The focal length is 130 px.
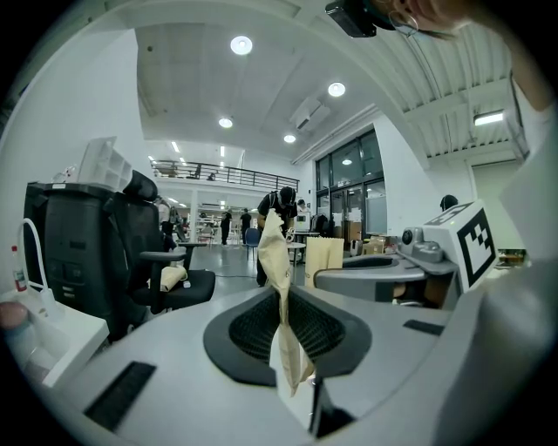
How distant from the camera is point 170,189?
13.382 ft

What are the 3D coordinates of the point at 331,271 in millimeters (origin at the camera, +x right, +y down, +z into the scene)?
(52, 51, 125)

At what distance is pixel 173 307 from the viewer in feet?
1.70

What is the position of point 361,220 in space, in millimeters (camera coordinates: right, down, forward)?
(2734, -20, 4055)

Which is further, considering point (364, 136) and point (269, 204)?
point (364, 136)

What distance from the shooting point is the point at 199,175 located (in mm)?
4755

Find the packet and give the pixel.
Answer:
(282,260)

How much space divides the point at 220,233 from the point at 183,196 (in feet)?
7.01

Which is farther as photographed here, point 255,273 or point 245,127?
point 245,127

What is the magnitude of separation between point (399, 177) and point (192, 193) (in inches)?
265.01

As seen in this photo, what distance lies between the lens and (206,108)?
3.53 m

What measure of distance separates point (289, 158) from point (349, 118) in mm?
3381

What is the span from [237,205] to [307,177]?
3496 millimetres

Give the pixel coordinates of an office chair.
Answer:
[131, 253]

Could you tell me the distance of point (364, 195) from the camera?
13.036 feet

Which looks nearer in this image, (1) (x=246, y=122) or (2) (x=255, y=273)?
(2) (x=255, y=273)

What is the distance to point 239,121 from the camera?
4385 mm

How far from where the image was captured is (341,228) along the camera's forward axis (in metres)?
4.75

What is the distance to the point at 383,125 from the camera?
2843 millimetres
